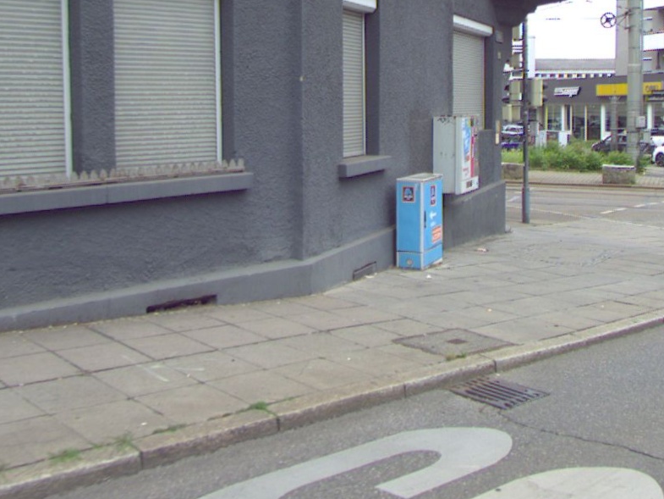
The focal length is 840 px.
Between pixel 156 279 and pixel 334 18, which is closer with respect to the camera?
pixel 156 279

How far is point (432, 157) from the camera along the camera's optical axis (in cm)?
1141

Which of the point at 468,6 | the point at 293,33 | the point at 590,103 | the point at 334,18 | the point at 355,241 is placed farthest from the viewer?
the point at 590,103

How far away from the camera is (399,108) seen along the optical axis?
10.2 meters

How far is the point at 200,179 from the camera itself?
23.2ft

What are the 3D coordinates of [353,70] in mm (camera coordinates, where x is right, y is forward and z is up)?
(241, 9223, 1902)

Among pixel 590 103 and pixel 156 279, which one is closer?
pixel 156 279

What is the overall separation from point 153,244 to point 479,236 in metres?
7.60

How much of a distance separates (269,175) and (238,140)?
0.46m

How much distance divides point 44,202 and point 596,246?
9409mm

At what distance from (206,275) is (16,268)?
1.76 metres

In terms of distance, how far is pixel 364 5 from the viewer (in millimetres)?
9100

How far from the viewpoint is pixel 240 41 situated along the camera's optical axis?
7260 millimetres

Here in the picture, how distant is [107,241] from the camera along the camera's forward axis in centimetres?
655

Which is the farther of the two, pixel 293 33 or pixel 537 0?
pixel 537 0

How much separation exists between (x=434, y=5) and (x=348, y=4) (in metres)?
2.81

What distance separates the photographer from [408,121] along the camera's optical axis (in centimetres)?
1048

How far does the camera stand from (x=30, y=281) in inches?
241

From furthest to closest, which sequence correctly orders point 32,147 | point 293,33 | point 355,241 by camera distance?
1. point 355,241
2. point 293,33
3. point 32,147

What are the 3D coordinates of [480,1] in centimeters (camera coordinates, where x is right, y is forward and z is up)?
(238, 1342, 384)

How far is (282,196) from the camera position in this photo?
7819 mm

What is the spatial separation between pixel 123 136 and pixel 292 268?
198 cm

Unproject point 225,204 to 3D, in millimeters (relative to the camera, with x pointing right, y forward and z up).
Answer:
(-945, 7354, 378)
